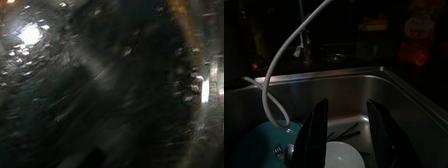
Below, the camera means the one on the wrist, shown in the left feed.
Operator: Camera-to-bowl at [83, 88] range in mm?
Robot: 151
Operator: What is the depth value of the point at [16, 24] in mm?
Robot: 180
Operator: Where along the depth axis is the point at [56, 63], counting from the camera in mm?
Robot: 162
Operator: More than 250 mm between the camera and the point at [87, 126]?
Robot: No.
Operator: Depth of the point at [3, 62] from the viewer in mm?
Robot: 176
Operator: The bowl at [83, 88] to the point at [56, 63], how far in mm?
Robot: 21
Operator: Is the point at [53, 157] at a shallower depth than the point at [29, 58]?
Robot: Yes.
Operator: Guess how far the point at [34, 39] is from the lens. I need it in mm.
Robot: 173
